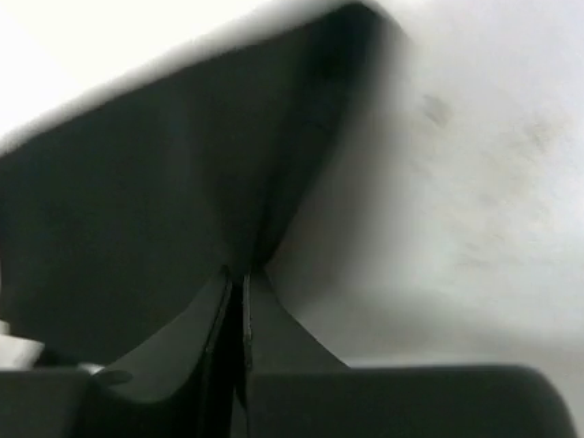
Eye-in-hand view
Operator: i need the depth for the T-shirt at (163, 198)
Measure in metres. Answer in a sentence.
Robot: The T-shirt at (163, 198) sits about 0.238 m away.
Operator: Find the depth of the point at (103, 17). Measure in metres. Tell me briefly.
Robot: Maybe 0.302 m.
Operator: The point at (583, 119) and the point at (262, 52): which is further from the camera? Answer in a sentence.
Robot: The point at (262, 52) is more distant.
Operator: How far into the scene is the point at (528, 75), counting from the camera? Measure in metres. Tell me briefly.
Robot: Approximately 0.149 m.
